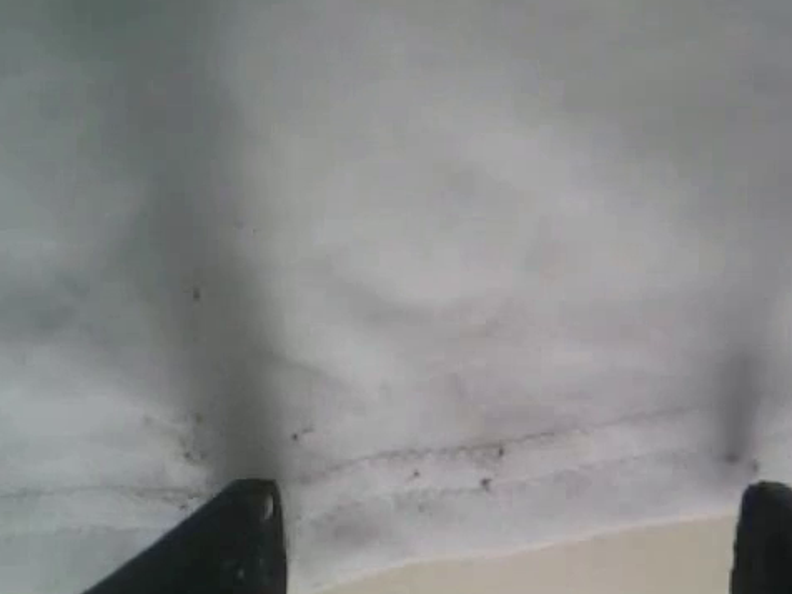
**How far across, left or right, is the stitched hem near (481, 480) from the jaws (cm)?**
0.4 cm left

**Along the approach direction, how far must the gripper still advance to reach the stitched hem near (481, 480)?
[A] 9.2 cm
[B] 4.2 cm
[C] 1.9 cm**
[C]

